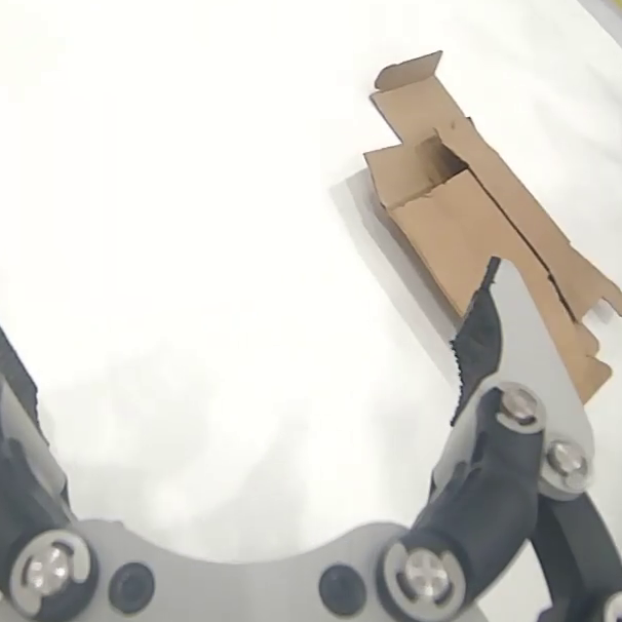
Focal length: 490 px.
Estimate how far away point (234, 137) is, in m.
0.278
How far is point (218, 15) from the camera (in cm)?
31.9
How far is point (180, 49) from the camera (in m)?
0.293
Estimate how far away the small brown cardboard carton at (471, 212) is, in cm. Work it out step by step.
Physical size ≈ 22.8 cm
Edges: (374, 86), (602, 384)
Size in the image = √((602 - 374)² + (384 - 86)²) = 375 px
Depth = focal length × physical size / size in the image = 490 × 22.8 / 375 = 29.8 cm
